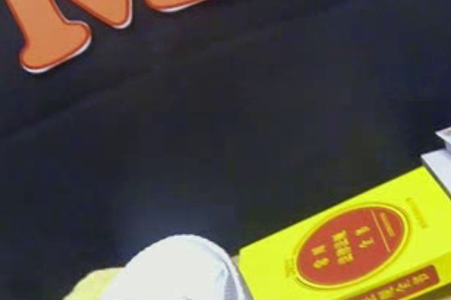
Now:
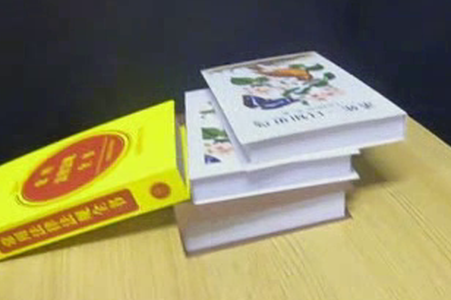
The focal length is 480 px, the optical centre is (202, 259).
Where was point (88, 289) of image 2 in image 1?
out of view
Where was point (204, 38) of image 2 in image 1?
[408, 95]
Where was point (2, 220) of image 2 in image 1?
out of view
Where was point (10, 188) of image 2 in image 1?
[282, 269]
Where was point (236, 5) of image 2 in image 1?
[438, 59]
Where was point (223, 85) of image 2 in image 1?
out of view
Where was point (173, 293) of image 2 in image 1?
out of view
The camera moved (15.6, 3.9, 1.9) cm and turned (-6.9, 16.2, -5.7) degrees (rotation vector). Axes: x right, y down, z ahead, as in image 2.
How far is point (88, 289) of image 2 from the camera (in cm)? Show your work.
Same point in image 1: out of view, so can't triangulate
Depth by eye ≈ 41.5 cm
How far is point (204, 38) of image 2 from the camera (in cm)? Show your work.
Same point in image 1: (408, 95)
Lens distortion: too large to triangulate
Depth by eye ≈ 61.6 cm
